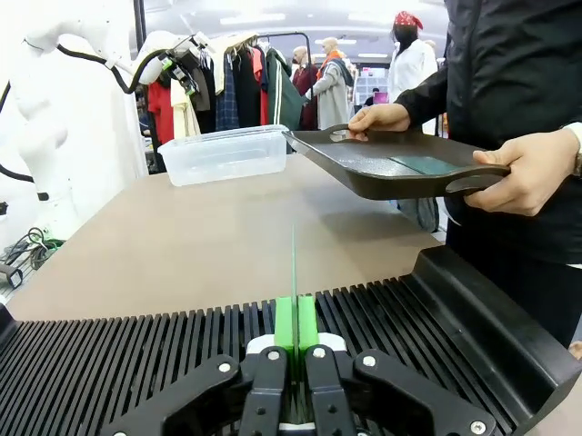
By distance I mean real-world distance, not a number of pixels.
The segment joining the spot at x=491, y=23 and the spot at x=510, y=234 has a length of 326 millimetres.
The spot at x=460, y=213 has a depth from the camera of 531 millimetres.
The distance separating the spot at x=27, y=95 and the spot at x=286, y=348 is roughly 1001 millimetres.
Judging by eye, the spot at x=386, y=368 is 94 millimetres from the camera.
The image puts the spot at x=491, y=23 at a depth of 355 millimetres.
